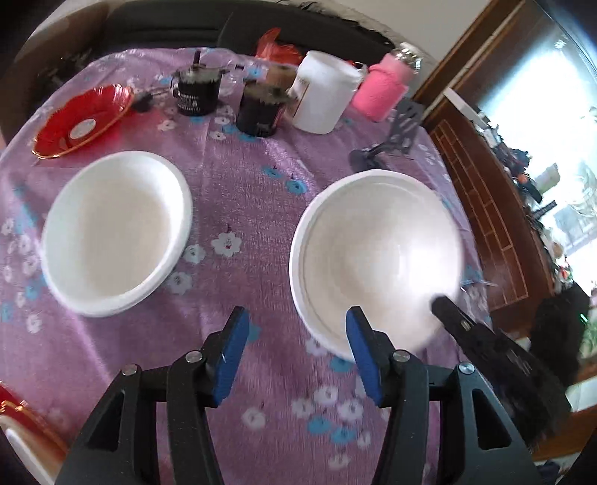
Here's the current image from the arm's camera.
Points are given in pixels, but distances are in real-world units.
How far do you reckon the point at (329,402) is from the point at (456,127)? approx. 50.7 in
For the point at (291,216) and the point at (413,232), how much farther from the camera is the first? approx. 1.5 in
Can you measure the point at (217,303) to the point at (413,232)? approx. 7.0 in
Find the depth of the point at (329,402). approx. 6.4 in
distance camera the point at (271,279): approx. 7.6 in
